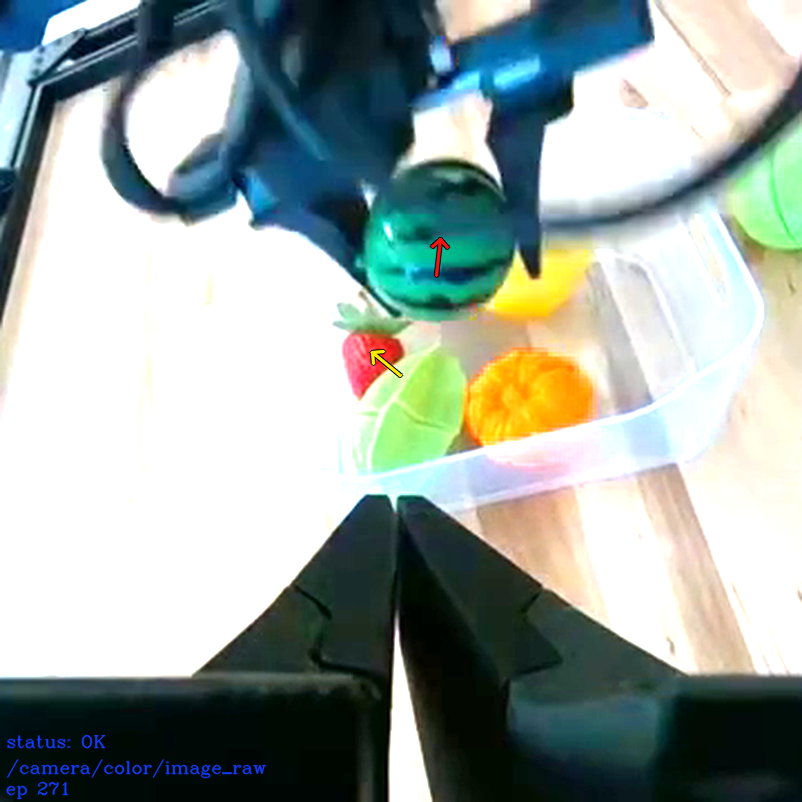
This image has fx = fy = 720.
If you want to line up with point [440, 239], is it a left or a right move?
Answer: right
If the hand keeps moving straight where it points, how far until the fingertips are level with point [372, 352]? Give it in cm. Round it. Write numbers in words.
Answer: twenty-six centimetres
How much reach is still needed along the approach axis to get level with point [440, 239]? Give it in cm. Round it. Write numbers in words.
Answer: sixteen centimetres
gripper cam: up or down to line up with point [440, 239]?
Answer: up
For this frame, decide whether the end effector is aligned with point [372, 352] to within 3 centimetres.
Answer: no
